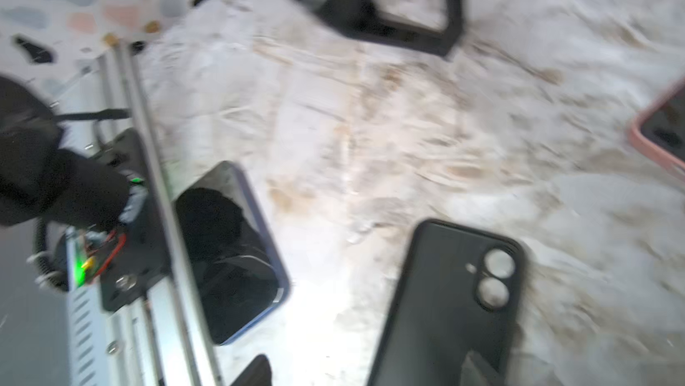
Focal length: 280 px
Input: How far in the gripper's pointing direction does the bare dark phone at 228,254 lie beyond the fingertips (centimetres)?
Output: approximately 13.6cm
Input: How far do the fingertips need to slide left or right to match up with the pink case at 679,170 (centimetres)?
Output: right 19.1cm
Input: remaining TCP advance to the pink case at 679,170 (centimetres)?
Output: approximately 9.8cm
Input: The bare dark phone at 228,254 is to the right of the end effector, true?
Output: nope
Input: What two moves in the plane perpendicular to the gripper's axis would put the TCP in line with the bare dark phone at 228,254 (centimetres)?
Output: left 11.6cm, down 5.3cm
